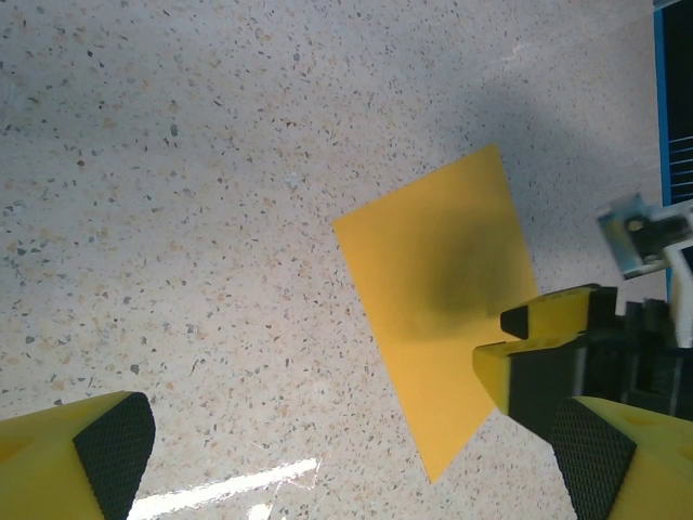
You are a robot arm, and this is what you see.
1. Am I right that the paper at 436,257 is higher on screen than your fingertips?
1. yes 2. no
1
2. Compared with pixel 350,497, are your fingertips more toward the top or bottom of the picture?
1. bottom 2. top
2
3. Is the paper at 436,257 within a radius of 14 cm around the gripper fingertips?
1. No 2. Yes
1
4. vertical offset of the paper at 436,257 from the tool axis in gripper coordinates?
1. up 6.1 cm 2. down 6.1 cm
2
